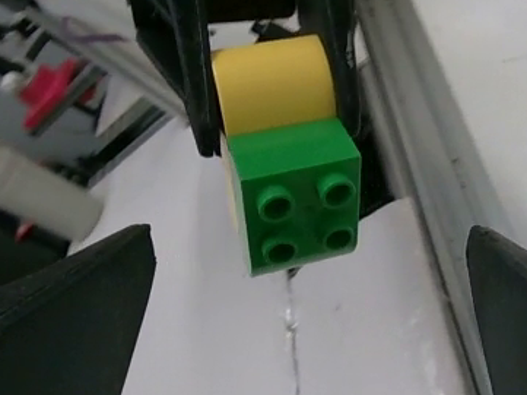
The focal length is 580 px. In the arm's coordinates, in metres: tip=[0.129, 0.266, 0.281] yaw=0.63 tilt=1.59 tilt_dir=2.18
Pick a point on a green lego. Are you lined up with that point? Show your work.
Green lego: pixel (294, 174)
Going straight down, the gripper lands at: (308, 237)
Gap right in the image: about 0.009 m (as if seen from straight overhead; perspective puts the point's pixel left of the landing spot)
Gap up in the image: about 0.007 m
Image right, in the arm's axes = (cos(yaw), sin(yaw)) = (cos(0.63), sin(0.63)) = (0.808, 0.589)
Image up, in the arm's axes = (-sin(yaw), cos(yaw)) = (-0.589, 0.808)
Move = gap right * image right + gap up * image up = 0.009 * (0.808, 0.589) + 0.007 * (-0.589, 0.808) = (0.003, 0.011) m
Goal = tip + move = (0.129, 0.266) + (0.003, 0.011) = (0.132, 0.277) m
Length of the move = sqrt(0.003^2 + 0.011^2) = 0.011 m
Lined up (within 0.02 m)? 0.011 < 0.02, so yes
